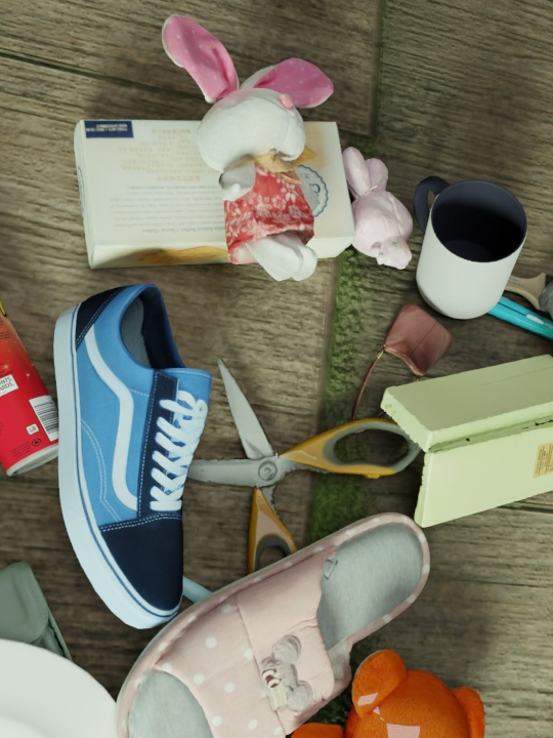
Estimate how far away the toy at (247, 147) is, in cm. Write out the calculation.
Edge pixels: (193, 19), (274, 279)
True span across the view ≈ 20.1 cm
Span in pixels = √((274 − 193)² + (279 − 19)²) = 272 px
Focal length ≈ 940 px
Depth = focal length × true span / span in pixels = 940 × 20.1 / 272 = 69.5 cm
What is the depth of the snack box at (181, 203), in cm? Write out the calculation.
Edge pixels: (80, 197), (347, 186)
True span across the view ≈ 21.4 cm
Span in pixels = √((347 − 80)² + (197 − 186)²) = 267 px
Depth = focal length × true span / span in pixels = 940 × 21.4 / 267 = 75.3 cm
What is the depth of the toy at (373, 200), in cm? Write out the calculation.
Edge pixels: (374, 157), (387, 266)
True span across the view ≈ 9.4 cm
Span in pixels = √((387 − 374)² + (266 − 157)²) = 110 px
Depth = focal length × true span / span in pixels = 940 × 9.4 / 110 = 80.3 cm
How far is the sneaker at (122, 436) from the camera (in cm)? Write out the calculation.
Edge pixels: (131, 284), (146, 630)
True span across the view ≈ 23.9 cm
Span in pixels = √((146 − 131)² + (630 − 284)²) = 346 px
Depth = focal length × true span / span in pixels = 940 × 23.9 / 346 = 64.9 cm
